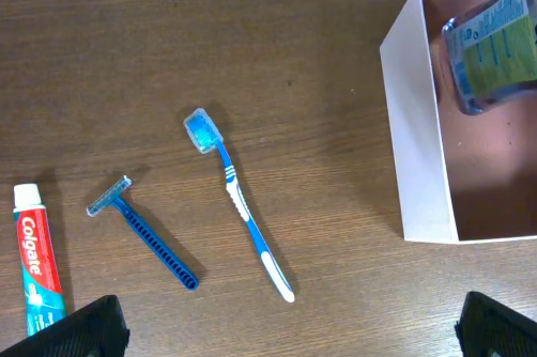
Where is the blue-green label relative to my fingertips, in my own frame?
right by 5.3 inches, then up by 2.1 inches, then forward by 6.9 inches
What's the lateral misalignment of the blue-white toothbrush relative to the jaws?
left by 2.0 inches
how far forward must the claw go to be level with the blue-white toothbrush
roughly 7.8 inches
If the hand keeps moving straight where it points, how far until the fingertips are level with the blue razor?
roughly 7.3 inches
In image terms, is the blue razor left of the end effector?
yes
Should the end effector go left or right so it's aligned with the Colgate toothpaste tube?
left
